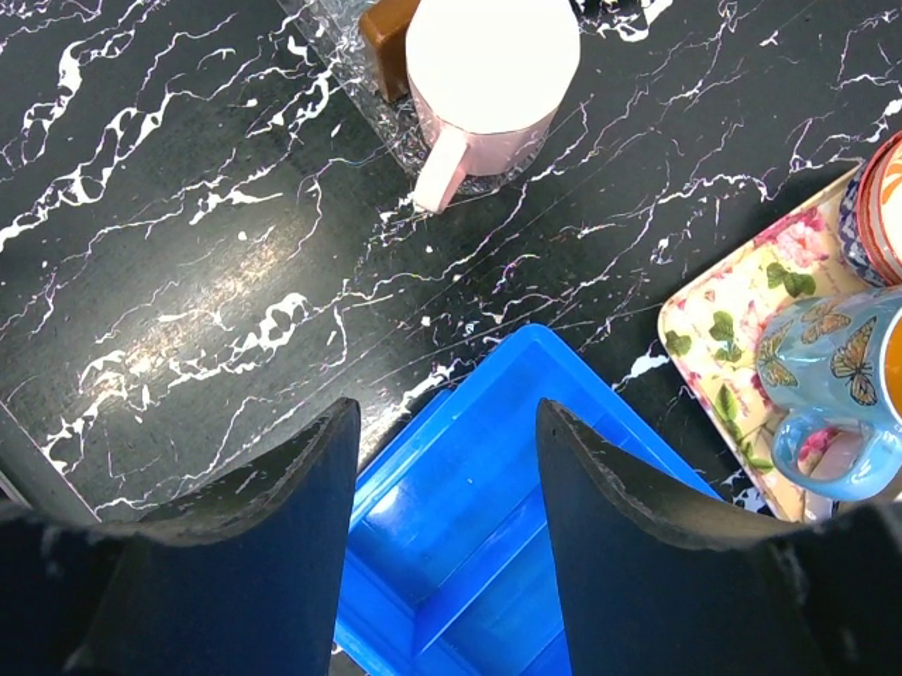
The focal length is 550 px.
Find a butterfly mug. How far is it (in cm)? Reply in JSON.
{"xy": [828, 358], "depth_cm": 30.2}
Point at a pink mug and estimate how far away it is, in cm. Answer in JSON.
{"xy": [493, 64], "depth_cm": 26.0}
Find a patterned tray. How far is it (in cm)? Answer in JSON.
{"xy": [712, 323], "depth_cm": 38.1}
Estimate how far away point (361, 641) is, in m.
0.29
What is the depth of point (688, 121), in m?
0.38
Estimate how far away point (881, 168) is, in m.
0.32
